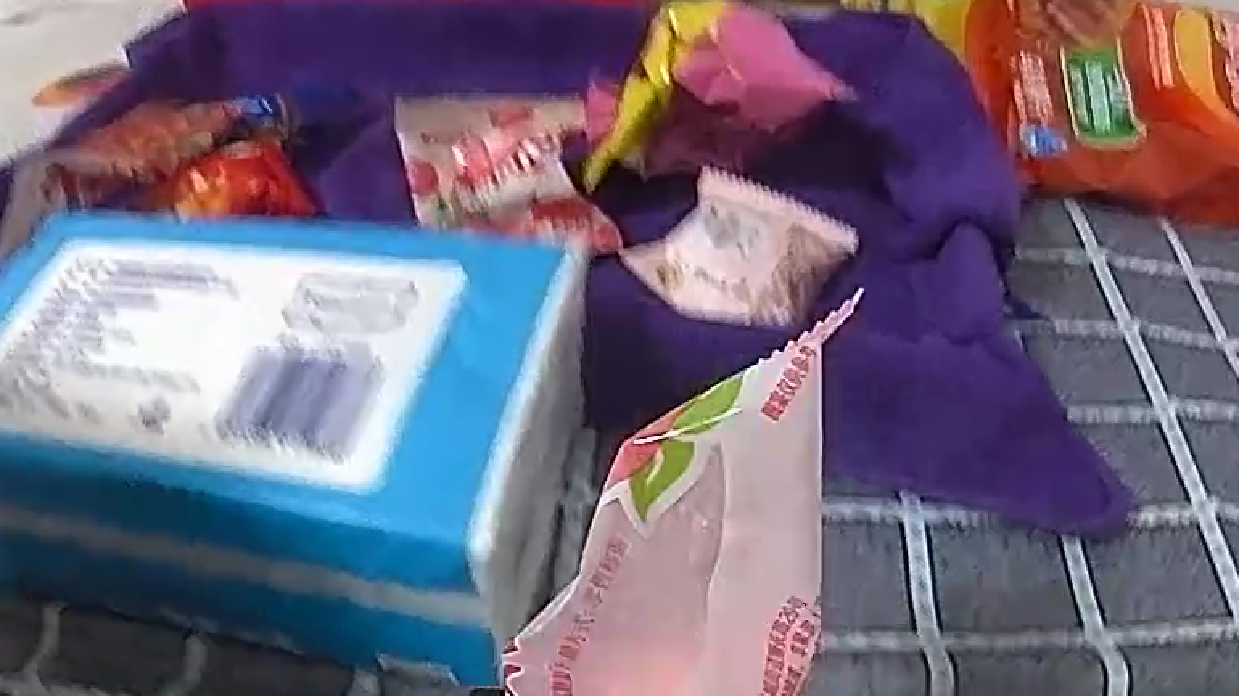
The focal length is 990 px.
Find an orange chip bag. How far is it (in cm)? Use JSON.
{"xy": [1185, 111], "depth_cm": 32.5}
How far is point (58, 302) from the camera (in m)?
0.211
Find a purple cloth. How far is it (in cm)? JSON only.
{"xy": [934, 401], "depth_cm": 23.2}
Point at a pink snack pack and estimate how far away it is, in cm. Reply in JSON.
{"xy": [657, 683], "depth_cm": 9.5}
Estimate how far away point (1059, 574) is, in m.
0.230
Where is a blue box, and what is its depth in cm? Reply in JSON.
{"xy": [308, 438], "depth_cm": 18.2}
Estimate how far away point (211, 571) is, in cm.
19.3
